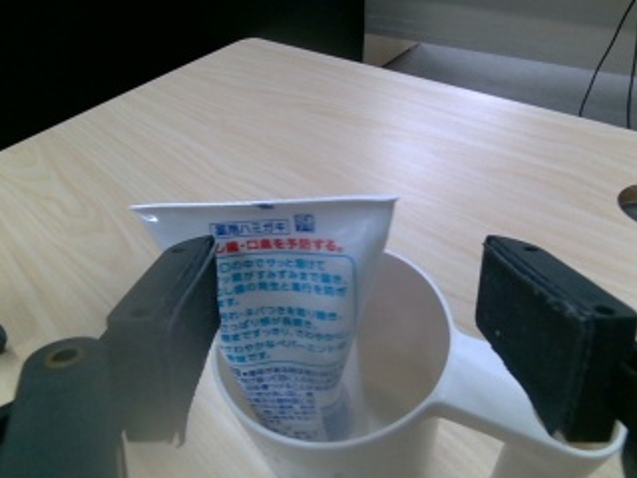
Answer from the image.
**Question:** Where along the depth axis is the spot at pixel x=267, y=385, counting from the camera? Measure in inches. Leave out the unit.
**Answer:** 4.7

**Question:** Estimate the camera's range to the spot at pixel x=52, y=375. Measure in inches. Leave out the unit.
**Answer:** 2.3

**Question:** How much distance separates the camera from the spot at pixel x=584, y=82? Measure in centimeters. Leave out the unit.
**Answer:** 136.6

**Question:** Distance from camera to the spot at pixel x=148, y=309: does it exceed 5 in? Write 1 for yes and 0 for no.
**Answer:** 0

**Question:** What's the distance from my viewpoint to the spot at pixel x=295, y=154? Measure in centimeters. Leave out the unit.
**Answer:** 39.7

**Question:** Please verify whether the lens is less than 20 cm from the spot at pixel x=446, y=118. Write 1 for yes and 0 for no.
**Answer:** 0

